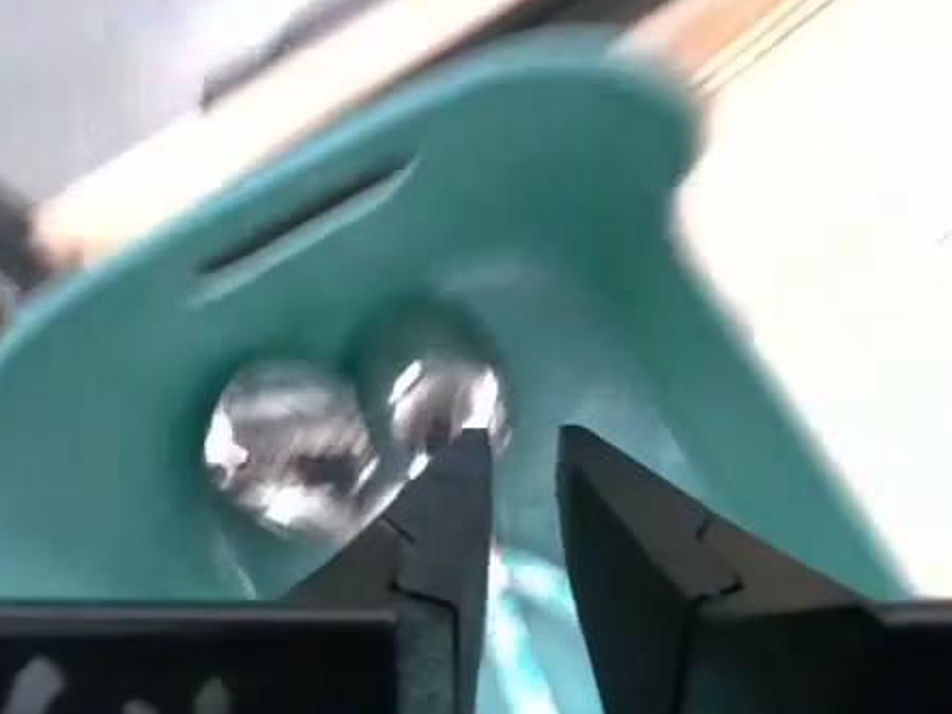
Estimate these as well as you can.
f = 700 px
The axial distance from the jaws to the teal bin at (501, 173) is 5 centimetres.
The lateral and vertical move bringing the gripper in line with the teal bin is 0 centimetres left and 4 centimetres up.
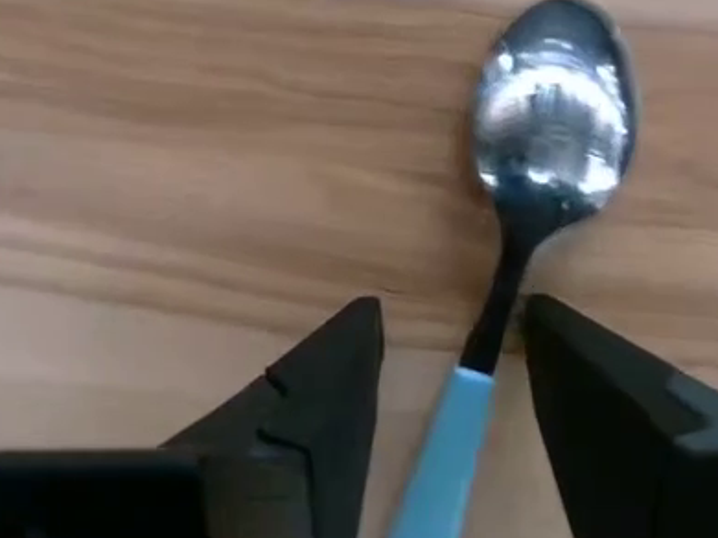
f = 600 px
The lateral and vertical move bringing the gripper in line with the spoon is 1 centimetre right and 4 centimetres up.
